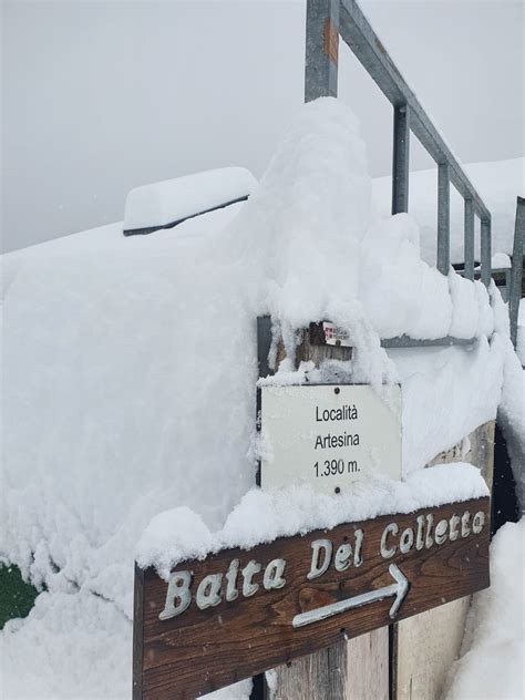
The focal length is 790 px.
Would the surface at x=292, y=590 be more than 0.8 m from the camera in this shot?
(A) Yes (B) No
(A)
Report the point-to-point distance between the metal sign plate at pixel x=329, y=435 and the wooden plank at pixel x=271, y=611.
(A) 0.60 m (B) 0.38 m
(B)
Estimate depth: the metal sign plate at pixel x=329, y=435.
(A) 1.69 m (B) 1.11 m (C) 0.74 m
(A)
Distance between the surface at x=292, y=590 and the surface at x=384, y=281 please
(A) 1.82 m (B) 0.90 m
(B)
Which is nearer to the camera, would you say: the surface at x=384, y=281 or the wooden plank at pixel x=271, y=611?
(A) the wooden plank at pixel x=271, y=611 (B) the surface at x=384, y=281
(A)
